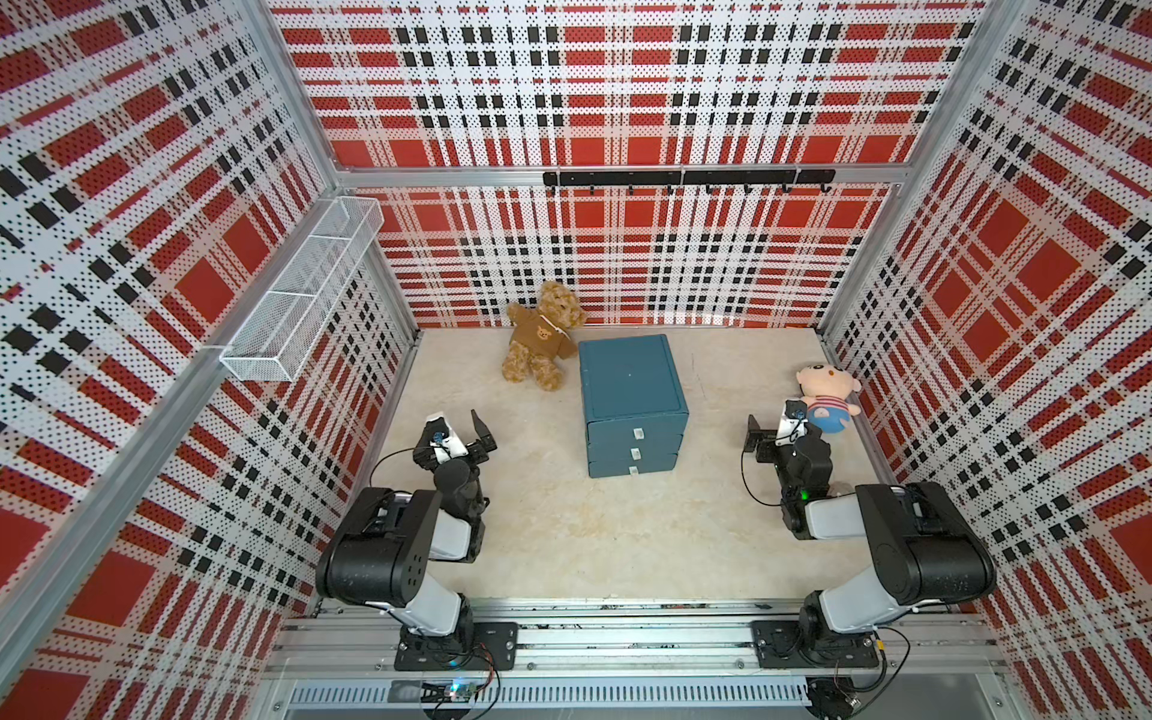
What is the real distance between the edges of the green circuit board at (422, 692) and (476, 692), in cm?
11.1
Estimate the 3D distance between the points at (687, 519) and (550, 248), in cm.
70.7
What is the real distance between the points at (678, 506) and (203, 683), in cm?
79.7
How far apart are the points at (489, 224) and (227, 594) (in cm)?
83.1
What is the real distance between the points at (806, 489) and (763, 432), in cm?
14.4
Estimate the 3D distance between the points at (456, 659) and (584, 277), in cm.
87.3
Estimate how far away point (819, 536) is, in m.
0.67
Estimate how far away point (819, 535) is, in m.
0.67
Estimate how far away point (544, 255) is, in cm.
110.4
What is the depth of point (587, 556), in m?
0.85
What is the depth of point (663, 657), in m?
0.74
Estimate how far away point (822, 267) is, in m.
1.13
